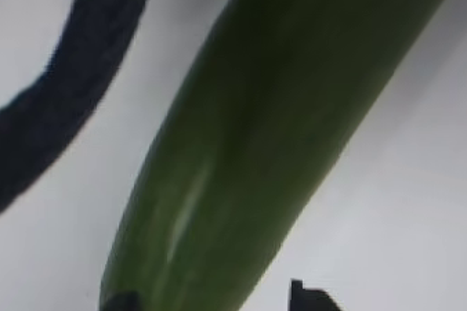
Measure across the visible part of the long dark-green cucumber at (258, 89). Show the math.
Actual size: about 4.1 cm
Edge pixels: (201, 51), (345, 146)
Apparent size = sqrt((345 - 201)^2 + (146 - 51)^2) = 173 px
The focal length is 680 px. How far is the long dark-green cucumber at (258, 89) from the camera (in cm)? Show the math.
Distance = focal length * actual size / apparent size = 680 * 4.1 / 173 = 16.1 cm
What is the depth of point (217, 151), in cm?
15.9
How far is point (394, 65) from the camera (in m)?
0.16
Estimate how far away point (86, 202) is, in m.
0.22
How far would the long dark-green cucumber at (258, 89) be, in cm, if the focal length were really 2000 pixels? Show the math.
Distance = focal length * actual size / apparent size = 2000 * 4.1 / 173 = 47.4 cm
